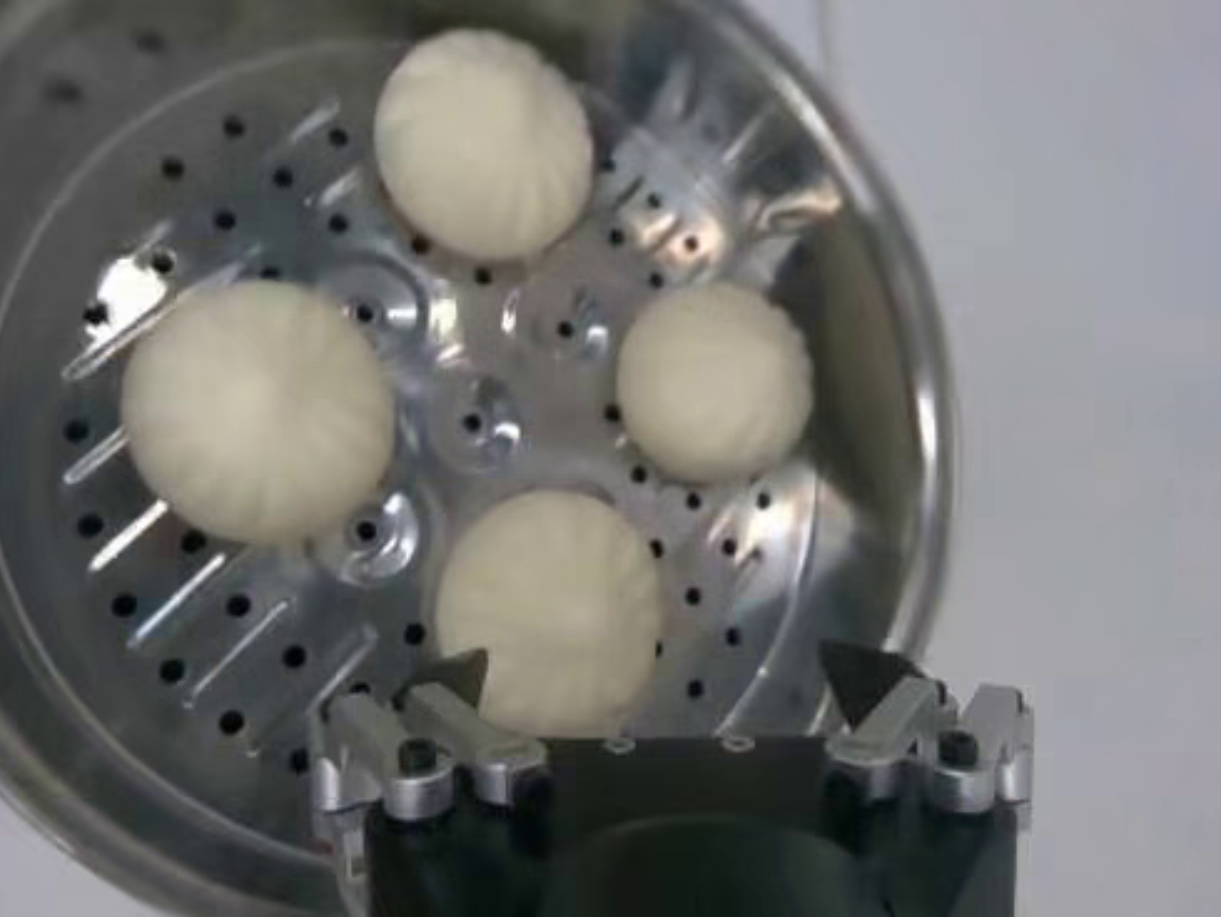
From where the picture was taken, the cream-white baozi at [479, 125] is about 0.26 meters away.
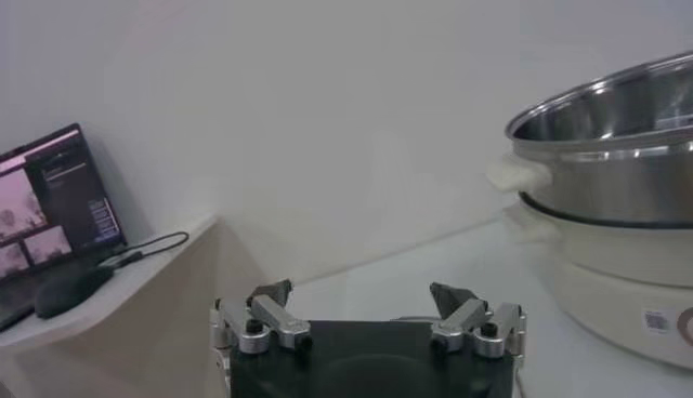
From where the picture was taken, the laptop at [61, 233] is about 0.72 meters away.
